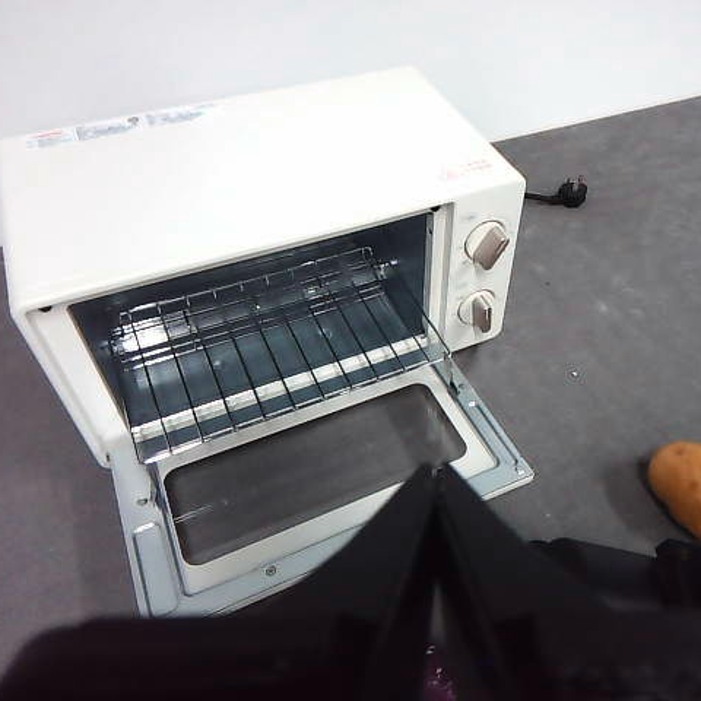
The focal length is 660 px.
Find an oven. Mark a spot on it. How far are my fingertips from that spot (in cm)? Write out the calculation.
Where the fingertips would meet: at (439, 511), depth ≈ 12.3 cm
Oven: at (250, 148), depth ≈ 52.1 cm
Ahead = object depth − fingertip depth = 52.1 − 12.3 = 39.8 cm
Right of the fingertips ≈ -14.5 cm
Down from the fingertips ≈ -18.9 cm
Total distance = √(ahead² + right² + down²) = √(39.8² + (-14.5)² + (-18.9)²) = 46.4 cm
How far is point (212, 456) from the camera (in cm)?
56.8
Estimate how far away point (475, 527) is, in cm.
10.0
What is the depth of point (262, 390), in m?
0.56
